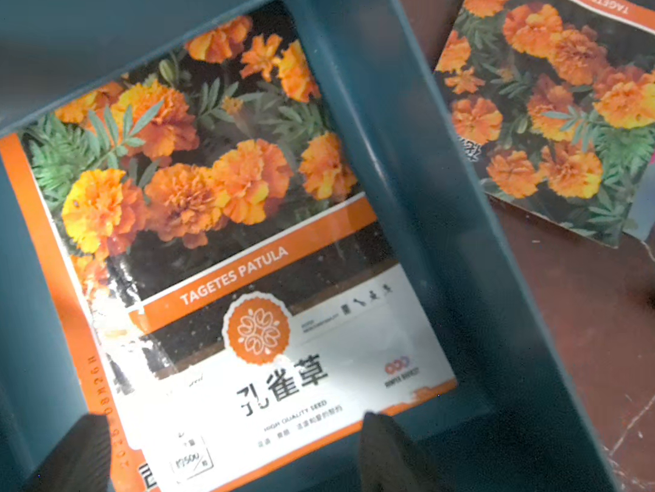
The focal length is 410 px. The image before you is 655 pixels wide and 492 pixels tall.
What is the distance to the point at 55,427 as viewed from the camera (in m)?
0.153

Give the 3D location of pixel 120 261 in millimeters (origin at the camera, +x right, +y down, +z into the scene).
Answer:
(-76, 6, 140)

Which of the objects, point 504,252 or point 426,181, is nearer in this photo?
point 504,252

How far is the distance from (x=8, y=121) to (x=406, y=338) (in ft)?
0.460

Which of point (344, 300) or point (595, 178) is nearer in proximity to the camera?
point (344, 300)

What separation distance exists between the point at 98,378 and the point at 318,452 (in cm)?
8.5

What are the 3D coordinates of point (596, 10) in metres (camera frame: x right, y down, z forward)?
(0.138, -0.117, 0.244)

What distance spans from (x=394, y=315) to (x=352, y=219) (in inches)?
1.39

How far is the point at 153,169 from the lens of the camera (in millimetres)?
139

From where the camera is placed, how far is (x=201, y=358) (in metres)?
0.148

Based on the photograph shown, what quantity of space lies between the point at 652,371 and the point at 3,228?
320 millimetres

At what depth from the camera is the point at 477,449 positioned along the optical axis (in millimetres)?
163

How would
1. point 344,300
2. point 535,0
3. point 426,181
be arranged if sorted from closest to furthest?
point 426,181 → point 344,300 → point 535,0

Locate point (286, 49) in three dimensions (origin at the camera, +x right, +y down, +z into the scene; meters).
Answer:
(-0.015, -0.068, 0.148)

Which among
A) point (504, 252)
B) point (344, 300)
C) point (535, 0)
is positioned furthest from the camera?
point (535, 0)

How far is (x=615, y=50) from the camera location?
24.6 cm

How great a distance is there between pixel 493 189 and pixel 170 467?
196 millimetres

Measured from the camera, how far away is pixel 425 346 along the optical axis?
16.3cm

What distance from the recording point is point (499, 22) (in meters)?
0.235

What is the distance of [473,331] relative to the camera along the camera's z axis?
15.7 centimetres

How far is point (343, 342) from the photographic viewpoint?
0.157 meters

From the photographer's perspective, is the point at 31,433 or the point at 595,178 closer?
the point at 31,433

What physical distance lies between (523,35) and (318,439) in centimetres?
21.4
